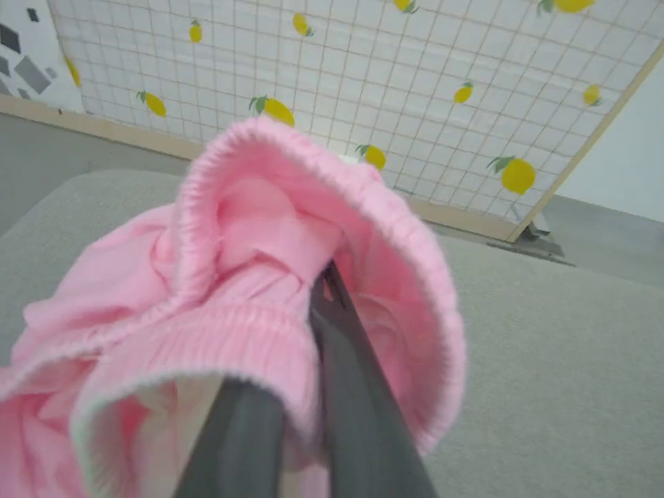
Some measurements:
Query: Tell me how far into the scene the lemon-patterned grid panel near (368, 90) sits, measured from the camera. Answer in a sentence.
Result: The camera sees the lemon-patterned grid panel near (368, 90) at a depth of 687 millimeters.
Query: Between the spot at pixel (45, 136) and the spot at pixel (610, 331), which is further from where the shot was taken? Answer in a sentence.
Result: Of the spot at pixel (610, 331) and the spot at pixel (45, 136), the more remote from the camera is the spot at pixel (45, 136).
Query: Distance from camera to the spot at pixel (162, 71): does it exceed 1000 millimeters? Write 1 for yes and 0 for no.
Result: 0
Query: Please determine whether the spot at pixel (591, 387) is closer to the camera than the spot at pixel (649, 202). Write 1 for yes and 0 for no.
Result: 1
